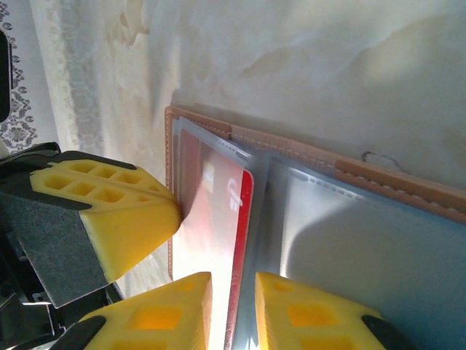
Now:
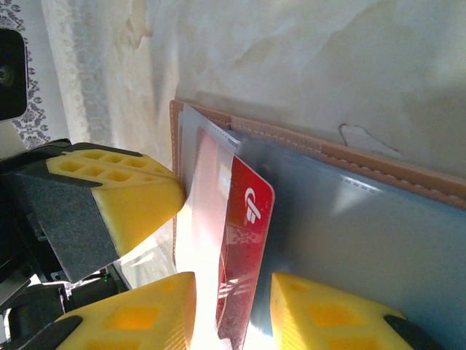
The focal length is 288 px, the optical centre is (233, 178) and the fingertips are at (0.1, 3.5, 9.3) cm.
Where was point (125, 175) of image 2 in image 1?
[117, 194]
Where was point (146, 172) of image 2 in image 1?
[140, 190]
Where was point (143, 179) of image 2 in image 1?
[136, 199]
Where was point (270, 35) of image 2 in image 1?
[286, 45]
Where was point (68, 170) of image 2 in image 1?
[54, 187]
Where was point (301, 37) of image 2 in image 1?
[323, 51]
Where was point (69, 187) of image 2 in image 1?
[54, 208]
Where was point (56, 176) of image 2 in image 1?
[40, 195]
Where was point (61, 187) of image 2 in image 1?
[45, 209]
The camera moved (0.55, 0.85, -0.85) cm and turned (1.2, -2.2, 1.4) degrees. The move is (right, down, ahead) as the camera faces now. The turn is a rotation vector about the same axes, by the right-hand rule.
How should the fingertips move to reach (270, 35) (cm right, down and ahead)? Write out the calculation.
Match in image 1: (286, 45)
Lens distortion: small
Without the rotation = (286, 45) rotated by (-1.2, 2.2, -1.4) degrees = (294, 50)
Disparity in x = 294 - 270 = 24 px
Pixels from centre = 294 - 233 = 61 px
Depth = (focal length × move right - pixels from centre × move ahead) / disparity = (288 × 0.55 - 61 × (-0.85)) / 24 = (158.4 - (-51.85)) / 24 = 210.25 / 24 = 8.8 cm
Right of the camera = (x - centre x) × depth / focal length = (270 - 233) × 8.8 / 288 = 1.1 cm
Down from the camera = (y - centre y) × depth / focal length = (35 - 178) × 8.8 / 288 = -4.4 cm
From the fingertips = (right, down, depth) - fingertips = (1.1, -4.4, 8.8) - (0.1, 3.5, 9.3) = (1.0, -7.9, -0.5) cm
Would closing now pinch that exact spot? no
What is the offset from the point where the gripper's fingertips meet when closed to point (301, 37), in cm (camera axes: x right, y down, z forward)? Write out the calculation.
Match in image 1: (323, 51)
Lens distortion: small
Without the rotation = (323, 51) rotated by (-1.2, 2.2, -1.4) degrees = (331, 54)
Disparity in x = 331 - 301 = 30 px
Pixels from centre = 331 - 233 = 98 px
Depth = (focal length × move right - pixels from centre × move ahead) / disparity = (288 × 0.55 - 98 × (-0.85)) / 30 = (158.4 - (-83.3)) / 30 = 241.7 / 30 = 8.1 cm
Right of the camera = (x - centre x) × depth / focal length = (301 - 233) × 8.1 / 288 = 1.9 cm
Down from the camera = (y - centre y) × depth / focal length = (37 - 178) × 8.1 / 288 = -4.0 cm
From the fingertips = (right, down, depth) - fingertips = (1.9, -4.0, 8.1) - (0.1, 3.5, 9.3) = (1.8, -7.5, -1.2) cm
Would closing now pinch that exact spot? no
